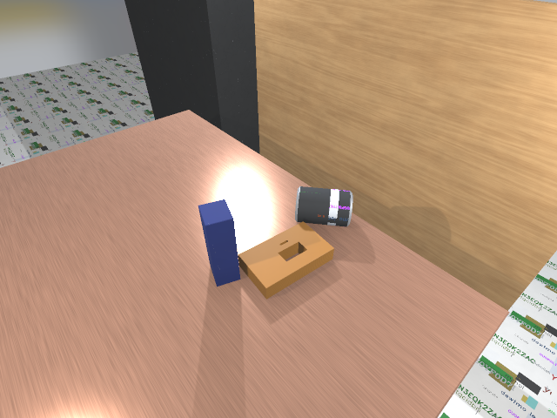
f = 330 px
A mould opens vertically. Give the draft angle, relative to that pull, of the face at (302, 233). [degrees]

around 90°

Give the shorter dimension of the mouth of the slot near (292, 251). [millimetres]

around 25 millimeters

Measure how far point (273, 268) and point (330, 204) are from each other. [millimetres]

around 174 millimeters

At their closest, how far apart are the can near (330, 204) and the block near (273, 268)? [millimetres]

around 7 millimeters

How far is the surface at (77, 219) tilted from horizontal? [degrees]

around 0°

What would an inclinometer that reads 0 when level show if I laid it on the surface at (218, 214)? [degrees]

around 0°

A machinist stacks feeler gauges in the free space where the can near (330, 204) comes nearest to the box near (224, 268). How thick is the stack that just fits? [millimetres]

around 147 millimeters

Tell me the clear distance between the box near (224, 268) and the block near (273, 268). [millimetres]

around 7 millimeters

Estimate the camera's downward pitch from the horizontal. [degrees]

around 40°

